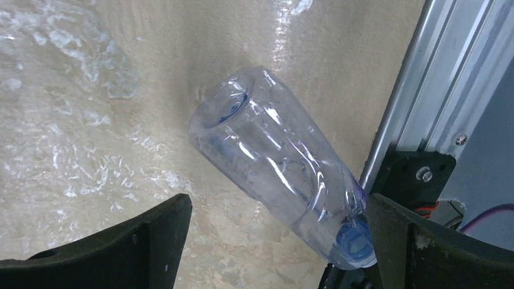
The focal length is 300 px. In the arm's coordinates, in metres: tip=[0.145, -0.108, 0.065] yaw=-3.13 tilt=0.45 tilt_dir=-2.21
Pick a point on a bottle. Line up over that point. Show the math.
Bottle: at (258, 119)
Where the gripper would land: (254, 150)
Offset right in the picture ≈ -0.002 m
Offset up in the picture ≈ 0.030 m
Picture right, in the arm's axes = (cos(yaw), sin(yaw)) = (cos(-3.13), sin(-3.13)) = (-1.000, -0.012)
Picture up, in the arm's axes = (-sin(yaw), cos(yaw)) = (0.012, -1.000)
Move = offset right × picture right + offset up × picture up = -0.002 × (-1.000, -0.012) + 0.030 × (0.012, -1.000) = (0.002, -0.030) m
Goal = tip + move = (0.145, -0.108) + (0.002, -0.030) = (0.147, -0.138) m
Distance to move = √(0.002² + (-0.030)²) = 0.030 m
Lined up already (within 0.02 m)? 0.030 ≥ 0.02, so no
